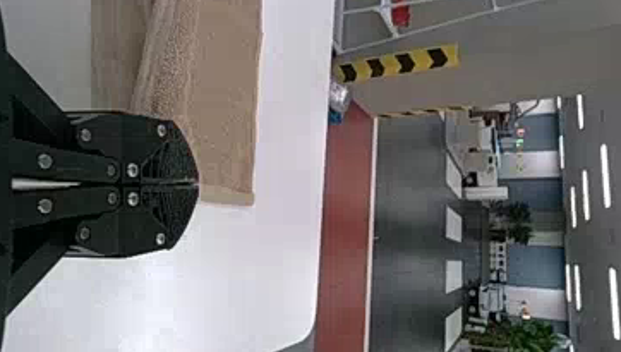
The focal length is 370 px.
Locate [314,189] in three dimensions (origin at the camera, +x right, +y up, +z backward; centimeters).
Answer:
(0.7, -2.1, -56.3)

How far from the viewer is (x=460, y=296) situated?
7389mm

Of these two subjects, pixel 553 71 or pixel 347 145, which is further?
pixel 347 145

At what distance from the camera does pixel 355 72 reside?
2.42 metres

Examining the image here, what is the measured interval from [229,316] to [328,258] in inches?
81.51

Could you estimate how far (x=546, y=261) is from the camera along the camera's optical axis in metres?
11.10

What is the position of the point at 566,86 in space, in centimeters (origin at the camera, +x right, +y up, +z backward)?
(163.4, 56.9, -231.0)

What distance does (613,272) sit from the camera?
644.7cm

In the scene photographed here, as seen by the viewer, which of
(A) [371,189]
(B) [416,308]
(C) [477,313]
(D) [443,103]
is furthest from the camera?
(C) [477,313]

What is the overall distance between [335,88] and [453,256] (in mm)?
5481

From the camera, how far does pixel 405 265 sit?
13.159 ft

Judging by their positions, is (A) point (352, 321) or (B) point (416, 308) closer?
(A) point (352, 321)

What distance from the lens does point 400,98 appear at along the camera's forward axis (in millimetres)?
2677

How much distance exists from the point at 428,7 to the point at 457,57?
38.2cm

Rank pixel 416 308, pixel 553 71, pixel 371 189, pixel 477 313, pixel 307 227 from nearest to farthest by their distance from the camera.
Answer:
pixel 307 227 < pixel 553 71 < pixel 371 189 < pixel 416 308 < pixel 477 313

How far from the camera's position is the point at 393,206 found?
3709 mm

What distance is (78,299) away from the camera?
272mm

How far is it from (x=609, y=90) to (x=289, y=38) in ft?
8.70

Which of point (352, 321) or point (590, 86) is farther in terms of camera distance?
point (352, 321)

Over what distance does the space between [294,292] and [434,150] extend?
215.28 inches

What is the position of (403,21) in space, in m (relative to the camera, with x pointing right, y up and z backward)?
(0.526, 0.868, -2.083)

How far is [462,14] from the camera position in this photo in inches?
83.06

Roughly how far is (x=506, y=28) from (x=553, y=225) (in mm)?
11408
